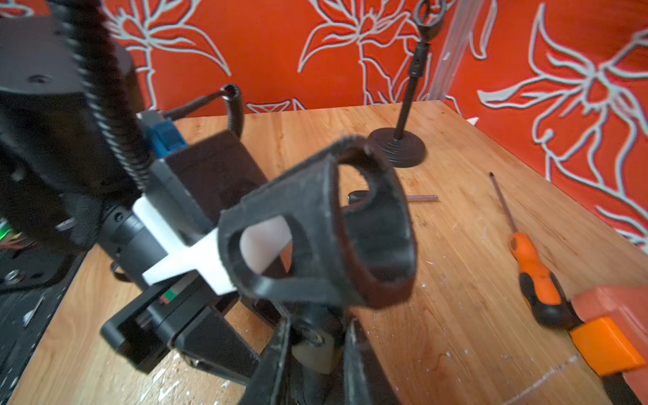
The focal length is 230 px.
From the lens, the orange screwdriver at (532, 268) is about 265 mm away.
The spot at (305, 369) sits 69 mm from the camera.
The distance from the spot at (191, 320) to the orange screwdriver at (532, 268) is 335 mm.
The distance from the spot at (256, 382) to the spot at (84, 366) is 262 mm.
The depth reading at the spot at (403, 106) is 406 mm.
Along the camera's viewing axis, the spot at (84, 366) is 203 mm out.
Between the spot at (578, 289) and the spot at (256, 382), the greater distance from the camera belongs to the spot at (578, 289).
